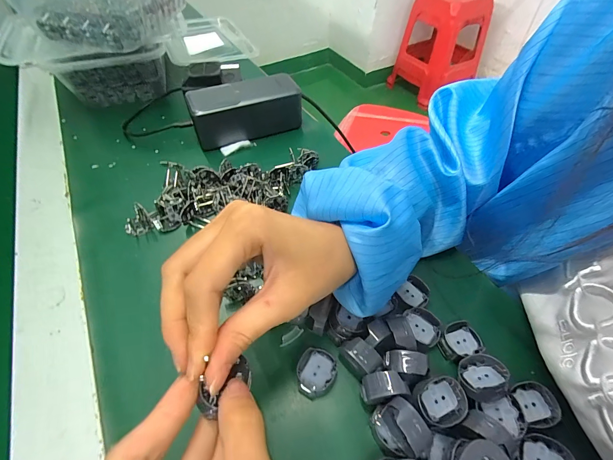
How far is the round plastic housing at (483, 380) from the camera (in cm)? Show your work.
Edge pixels: (458, 376), (510, 376)
Actual span ≈ 3.3 cm
Apparent span = 510 − 458 = 52 px
Focal length ≈ 310 px
Distance = focal length × actual span ÷ apparent span = 310 × 3.3 ÷ 52 = 19.7 cm
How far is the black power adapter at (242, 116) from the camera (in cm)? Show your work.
Edge pixels: (192, 120), (301, 98)
Actual span ≈ 13.5 cm
Apparent span = √((301 − 192)² + (120 − 98)²) = 111 px
Distance = focal length × actual span ÷ apparent span = 310 × 13.5 ÷ 111 = 37.7 cm
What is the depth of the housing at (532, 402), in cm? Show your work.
Edge pixels: (525, 381), (550, 427)
Actual span ≈ 3.3 cm
Apparent span = √((550 − 525)² + (427 − 381)²) = 52 px
Distance = focal length × actual span ÷ apparent span = 310 × 3.3 ÷ 52 = 19.7 cm
